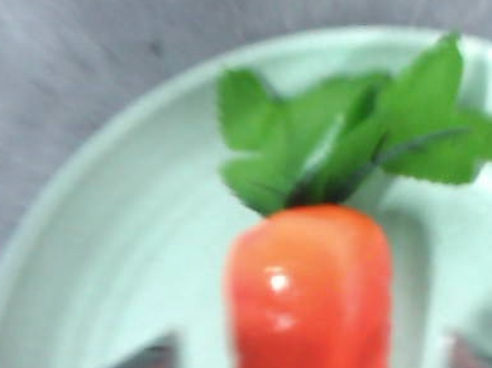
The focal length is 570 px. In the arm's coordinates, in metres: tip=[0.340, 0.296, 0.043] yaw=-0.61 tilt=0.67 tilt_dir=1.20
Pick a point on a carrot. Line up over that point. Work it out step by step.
Carrot: pixel (313, 350)
Going straight down, the gripper lands at: (315, 343)
Gap right in the picture ≈ 0.002 m
Gap up in the picture ≈ -0.002 m
Picture right, in the arm's axes = (cos(yaw), sin(yaw)) = (cos(-0.61), sin(-0.61)) = (0.820, -0.573)
Picture up, in the arm's axes = (-sin(yaw), cos(yaw)) = (0.573, 0.820)
Move = gap right * picture right + gap up * picture up = 0.002 * (0.820, -0.573) + (-0.002) * (0.573, 0.820) = (0.000, -0.003) m
Goal = tip + move = (0.340, 0.296) + (0.000, -0.003) = (0.340, 0.293) m
Length of the move = sqrt(0.000^2 + (-0.003)^2) = 0.003 m
Lined up to begin with (within 0.02 m)? 0.003 < 0.02, so yes
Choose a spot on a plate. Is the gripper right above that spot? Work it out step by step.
Plate: pixel (92, 261)
Going straight down, the gripper lands at: (315, 343)
Gap right in the picture ≈ -0.075 m
Gap up in the picture ≈ 0.028 m
Picture right, in the arm's axes = (cos(yaw), sin(yaw)) = (cos(-0.61), sin(-0.61)) = (0.820, -0.573)
Picture up, in the arm's axes = (-sin(yaw), cos(yaw)) = (0.573, 0.820)
Move = gap right * picture right + gap up * picture up = -0.075 * (0.820, -0.573) + 0.028 * (0.573, 0.820) = (-0.045, 0.066) m
Goal = tip + move = (0.340, 0.296) + (-0.045, 0.066) = (0.295, 0.362) m
Length of the move = sqrt((-0.045)^2 + 0.066^2) = 0.080 m
Lined up (within 0.02 m)? 0.080 >= 0.02, so no
